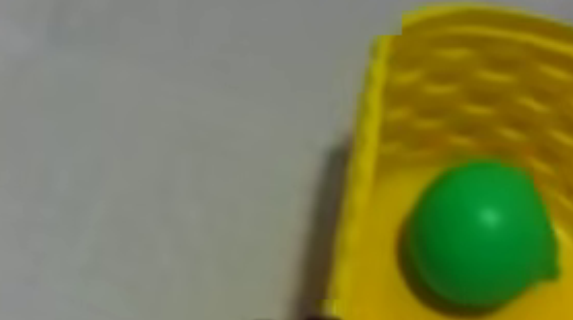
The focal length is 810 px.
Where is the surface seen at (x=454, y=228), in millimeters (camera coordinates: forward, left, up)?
(317, -67, -27)

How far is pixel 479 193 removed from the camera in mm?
315

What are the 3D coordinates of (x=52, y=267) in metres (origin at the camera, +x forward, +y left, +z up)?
(0.318, 0.096, -0.044)

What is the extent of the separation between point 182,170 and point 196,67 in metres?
0.063

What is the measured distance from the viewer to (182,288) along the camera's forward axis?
1.076 feet

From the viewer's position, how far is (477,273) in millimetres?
318

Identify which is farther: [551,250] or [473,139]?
[473,139]

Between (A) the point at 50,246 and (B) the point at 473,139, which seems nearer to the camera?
(A) the point at 50,246

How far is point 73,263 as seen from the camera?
1.055 ft

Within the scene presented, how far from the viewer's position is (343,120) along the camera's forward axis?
400mm

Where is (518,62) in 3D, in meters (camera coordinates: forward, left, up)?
(0.337, -0.100, 0.042)

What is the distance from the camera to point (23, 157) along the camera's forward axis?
344mm

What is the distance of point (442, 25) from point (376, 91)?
54 mm

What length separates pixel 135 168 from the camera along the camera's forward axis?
356 mm

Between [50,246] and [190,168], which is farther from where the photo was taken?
[190,168]

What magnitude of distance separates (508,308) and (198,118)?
17.0 cm

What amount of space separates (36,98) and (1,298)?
102 millimetres

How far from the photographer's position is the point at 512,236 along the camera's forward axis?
12.30 inches

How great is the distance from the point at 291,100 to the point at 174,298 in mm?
125

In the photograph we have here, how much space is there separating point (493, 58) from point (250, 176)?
0.121 metres

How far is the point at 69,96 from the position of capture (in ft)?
1.209
